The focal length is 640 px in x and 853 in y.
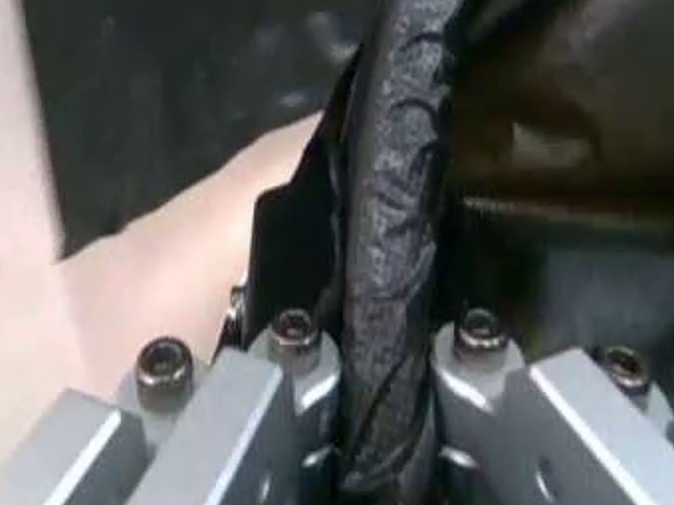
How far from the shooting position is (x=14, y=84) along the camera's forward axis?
0.252 meters

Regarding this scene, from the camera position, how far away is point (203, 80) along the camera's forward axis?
0.273m

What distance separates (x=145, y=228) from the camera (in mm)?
299

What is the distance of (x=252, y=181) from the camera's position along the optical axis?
325mm

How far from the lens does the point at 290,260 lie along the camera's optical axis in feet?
0.369

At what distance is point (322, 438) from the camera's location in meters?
0.097

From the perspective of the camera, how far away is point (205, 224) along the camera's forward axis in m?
0.317

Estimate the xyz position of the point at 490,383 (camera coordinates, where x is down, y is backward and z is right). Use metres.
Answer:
(0.014, -0.095, 0.022)

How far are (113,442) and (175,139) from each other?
0.675ft

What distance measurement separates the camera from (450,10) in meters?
0.101

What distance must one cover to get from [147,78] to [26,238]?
0.248 ft

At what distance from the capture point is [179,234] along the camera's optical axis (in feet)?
1.021

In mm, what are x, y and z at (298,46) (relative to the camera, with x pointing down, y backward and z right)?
(-74, -306, -19)

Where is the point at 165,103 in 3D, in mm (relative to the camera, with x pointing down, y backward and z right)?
(-46, -262, -72)
